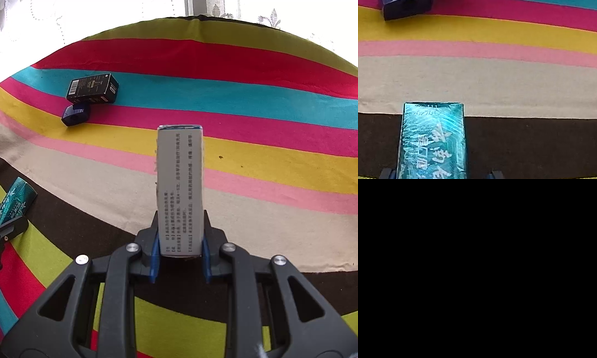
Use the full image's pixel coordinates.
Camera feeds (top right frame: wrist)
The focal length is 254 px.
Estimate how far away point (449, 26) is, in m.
0.225
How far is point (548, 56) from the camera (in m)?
0.202
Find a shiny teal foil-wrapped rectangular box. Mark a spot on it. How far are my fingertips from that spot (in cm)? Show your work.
Where the fingertips would meet: pixel (440, 175), depth ~ 13.1 cm
Shiny teal foil-wrapped rectangular box: pixel (433, 171), depth ~ 10.4 cm
Ahead = object depth - fingertip depth = 10.4 - 13.1 = -2.7 cm
Right of the fingertips ~ -0.3 cm
Down from the fingertips ~ -0.9 cm
Straight-line distance = sqrt(ahead**2 + right**2 + down**2) = sqrt((-2.7)**2 + (-0.3)**2 + (-0.9)**2) = 2.9 cm
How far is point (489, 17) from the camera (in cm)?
24.0
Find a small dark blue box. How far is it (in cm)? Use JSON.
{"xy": [406, 1], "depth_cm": 21.9}
